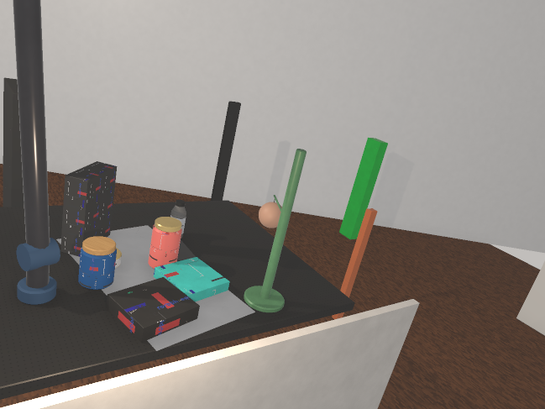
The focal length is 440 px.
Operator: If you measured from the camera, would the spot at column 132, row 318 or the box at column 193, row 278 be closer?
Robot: the spot at column 132, row 318
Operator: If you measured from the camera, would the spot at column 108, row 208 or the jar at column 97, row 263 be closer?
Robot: the jar at column 97, row 263
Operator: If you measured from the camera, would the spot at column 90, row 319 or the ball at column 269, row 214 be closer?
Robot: the spot at column 90, row 319
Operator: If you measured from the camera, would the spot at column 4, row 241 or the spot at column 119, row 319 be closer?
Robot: the spot at column 119, row 319
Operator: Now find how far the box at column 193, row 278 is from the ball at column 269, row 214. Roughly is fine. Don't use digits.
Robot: ten inches
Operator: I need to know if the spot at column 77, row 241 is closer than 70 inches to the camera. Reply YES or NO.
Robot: YES
